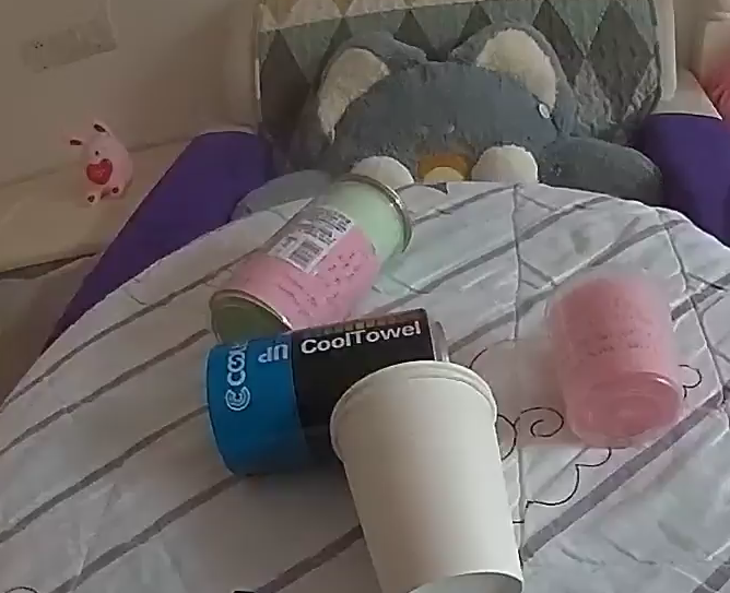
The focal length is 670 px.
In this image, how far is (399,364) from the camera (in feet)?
0.98

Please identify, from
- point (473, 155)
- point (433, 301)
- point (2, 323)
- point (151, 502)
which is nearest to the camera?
point (151, 502)

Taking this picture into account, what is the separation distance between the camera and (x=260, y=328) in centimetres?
36.2

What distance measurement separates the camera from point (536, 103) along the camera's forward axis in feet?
3.17

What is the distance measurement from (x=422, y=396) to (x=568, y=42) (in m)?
0.92

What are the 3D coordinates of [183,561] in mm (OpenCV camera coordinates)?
(-91, 121, 297)

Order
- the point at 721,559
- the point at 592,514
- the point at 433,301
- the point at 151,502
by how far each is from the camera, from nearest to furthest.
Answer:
1. the point at 721,559
2. the point at 592,514
3. the point at 151,502
4. the point at 433,301

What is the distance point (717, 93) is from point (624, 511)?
41.06 inches

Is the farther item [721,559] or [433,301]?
[433,301]

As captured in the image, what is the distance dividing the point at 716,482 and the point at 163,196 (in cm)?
89.9

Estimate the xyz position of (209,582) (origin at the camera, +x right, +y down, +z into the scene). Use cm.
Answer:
(-7.6, 12.6, 28.4)

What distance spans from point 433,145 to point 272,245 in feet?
2.06

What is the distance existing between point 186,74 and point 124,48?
0.16 metres

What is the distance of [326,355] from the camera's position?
12.04 inches

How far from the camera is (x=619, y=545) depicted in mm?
259

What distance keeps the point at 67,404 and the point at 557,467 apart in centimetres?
30.9

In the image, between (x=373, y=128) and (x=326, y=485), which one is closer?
(x=326, y=485)

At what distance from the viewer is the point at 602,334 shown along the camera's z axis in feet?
0.96

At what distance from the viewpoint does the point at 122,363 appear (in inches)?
17.06

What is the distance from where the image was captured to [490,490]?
0.24 m

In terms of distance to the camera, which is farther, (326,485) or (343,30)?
(343,30)

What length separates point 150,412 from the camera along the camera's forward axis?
1.271 ft

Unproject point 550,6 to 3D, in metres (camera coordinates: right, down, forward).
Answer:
(0.277, -0.492, 1.017)
